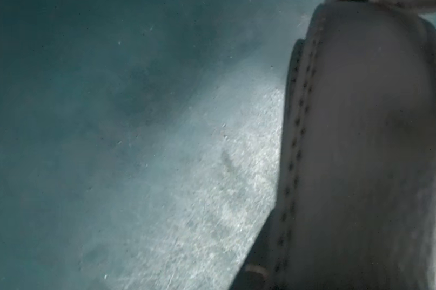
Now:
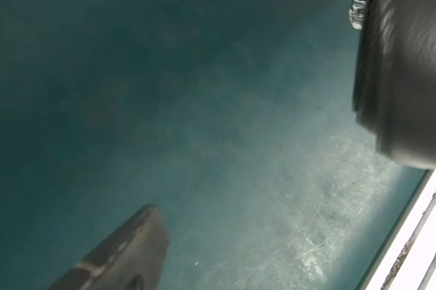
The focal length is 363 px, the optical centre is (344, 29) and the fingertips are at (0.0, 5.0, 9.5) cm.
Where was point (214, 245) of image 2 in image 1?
[130, 253]
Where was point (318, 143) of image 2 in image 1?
[270, 127]
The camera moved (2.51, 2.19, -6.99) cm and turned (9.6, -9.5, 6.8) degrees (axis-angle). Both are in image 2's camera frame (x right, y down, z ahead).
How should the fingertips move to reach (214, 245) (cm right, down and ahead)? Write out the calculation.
Same point in image 1: (130, 253)
Lens distortion: small
Corrected for the turn = (130, 253) rotated by (-9.6, 9.5, -6.8) degrees = (215, 347)
Disparity in y = 347 - 245 = 102 px
Pixels from centre = 347 - 29 = 318 px
Depth = (focal length * move down - pixels from centre * move ahead) / disparity = (363 * 2.19 - 318 * (-6.99)) / 102 = (794.97 - (-2222.82)) / 102 = 3017.79 / 102 = 29.6 cm
Right of the camera ~ -10.6 cm
Down from the camera ~ 16.6 cm
From the fingertips = (right, down, depth) - fingertips = (-10.6, 16.6, 29.6) - (0.0, 5.0, 9.5) = (-10.6, 11.6, 20.1) cm
Is that point where the fingertips would close? no
